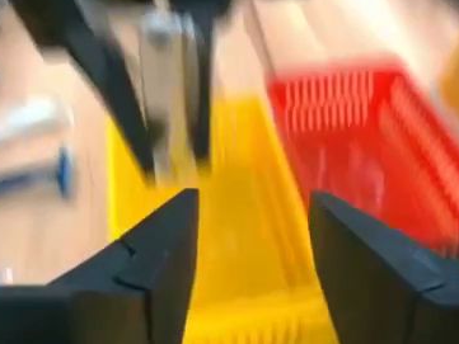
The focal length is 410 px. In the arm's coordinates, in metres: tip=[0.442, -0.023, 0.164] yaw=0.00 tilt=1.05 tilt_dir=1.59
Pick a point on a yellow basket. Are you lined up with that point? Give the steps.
Yellow basket: at (258, 317)
Where the gripper would land if lowered straight down: (252, 332)
Error right in the image ≈ 0.003 m
Error up in the image ≈ 0.006 m
Image right, in the arm's axes = (cos(yaw), sin(yaw)) = (cos(0.00), sin(0.00)) = (1.000, 0.000)
Image up, in the arm's axes = (-sin(yaw), cos(yaw)) = (0.000, 1.000)
Move = error right × image right + error up × image up = 0.003 × (1.000, 0.000) + 0.006 × (0.000, 1.000) = (0.003, 0.006) m
Target = tip + move = (0.442, -0.023) + (0.003, 0.006) = (0.445, -0.017) m
Distance to move = √(0.003² + 0.006²) = 0.007 m
Lined up (within 0.02 m)? 0.007 < 0.02, so yes
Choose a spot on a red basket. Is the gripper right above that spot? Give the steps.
Red basket: at (374, 152)
Where the gripper would land if lowered straight down: (252, 332)
Error right in the image ≈ 0.107 m
Error up in the image ≈ 0.151 m
Image right, in the arm's axes = (cos(yaw), sin(yaw)) = (cos(0.00), sin(0.00)) = (1.000, 0.000)
Image up, in the arm's axes = (-sin(yaw), cos(yaw)) = (0.000, 1.000)
Move = error right × image right + error up × image up = 0.107 × (1.000, 0.000) + 0.151 × (0.000, 1.000) = (0.107, 0.151) m
Target = tip + move = (0.442, -0.023) + (0.107, 0.151) = (0.549, 0.128) m
Distance to move = √(0.107² + 0.151²) = 0.185 m
Lined up (within 0.02 m)? 0.185 ≥ 0.02, so no
